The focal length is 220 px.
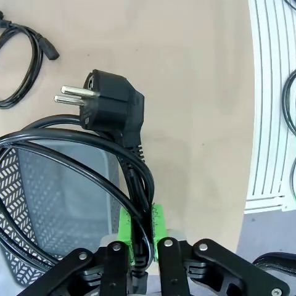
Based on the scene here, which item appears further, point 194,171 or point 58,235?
point 58,235

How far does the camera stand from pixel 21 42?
0.342 m

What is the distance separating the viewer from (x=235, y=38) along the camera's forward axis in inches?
13.28

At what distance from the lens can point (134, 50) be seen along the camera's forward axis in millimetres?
347

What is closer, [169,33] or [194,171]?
[169,33]

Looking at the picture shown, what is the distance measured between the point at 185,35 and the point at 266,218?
1.308m

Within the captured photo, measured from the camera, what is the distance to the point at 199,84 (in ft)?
1.179

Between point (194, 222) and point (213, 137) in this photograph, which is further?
point (194, 222)

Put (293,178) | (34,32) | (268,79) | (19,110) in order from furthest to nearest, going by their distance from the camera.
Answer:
(293,178), (268,79), (19,110), (34,32)

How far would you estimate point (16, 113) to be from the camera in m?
0.375

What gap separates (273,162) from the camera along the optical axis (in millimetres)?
550

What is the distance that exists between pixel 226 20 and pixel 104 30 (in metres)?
0.213

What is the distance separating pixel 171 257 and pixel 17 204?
1.315 feet

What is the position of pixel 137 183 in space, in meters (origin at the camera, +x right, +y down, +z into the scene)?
(-0.006, 0.021, 0.130)

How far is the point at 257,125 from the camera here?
1.710ft

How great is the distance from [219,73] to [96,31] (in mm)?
222

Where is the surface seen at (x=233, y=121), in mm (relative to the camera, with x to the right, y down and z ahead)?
(151, -47, 374)

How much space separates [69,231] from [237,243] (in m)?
0.368

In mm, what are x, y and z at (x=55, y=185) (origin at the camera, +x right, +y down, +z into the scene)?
(-181, 72, 406)

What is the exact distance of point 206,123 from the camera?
376 millimetres

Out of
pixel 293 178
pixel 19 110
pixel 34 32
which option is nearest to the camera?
pixel 34 32

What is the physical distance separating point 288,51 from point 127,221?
1.956 feet

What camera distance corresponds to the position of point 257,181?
568 millimetres
